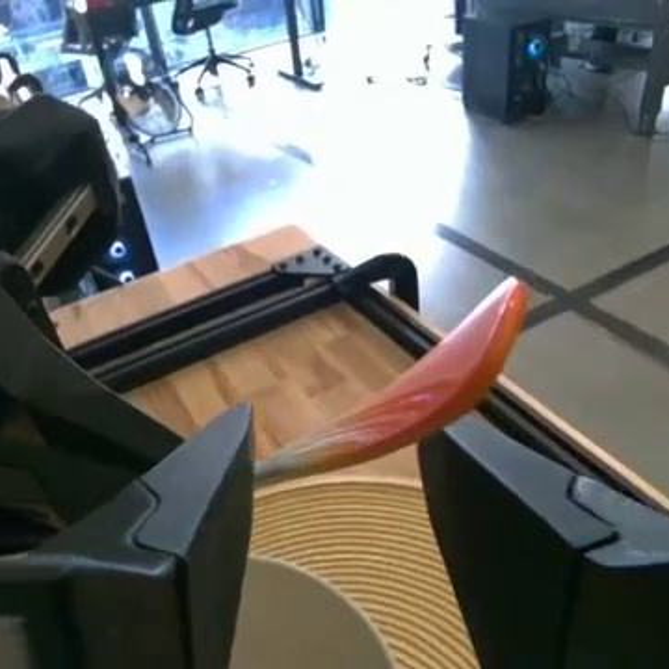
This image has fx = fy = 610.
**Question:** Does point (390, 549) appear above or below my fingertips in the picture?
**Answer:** below

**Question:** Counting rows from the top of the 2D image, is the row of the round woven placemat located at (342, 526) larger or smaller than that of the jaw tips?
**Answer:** larger

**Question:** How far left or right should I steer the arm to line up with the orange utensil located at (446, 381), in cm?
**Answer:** right by 1.5

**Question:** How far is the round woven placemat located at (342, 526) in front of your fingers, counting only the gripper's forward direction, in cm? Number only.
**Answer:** 22.4

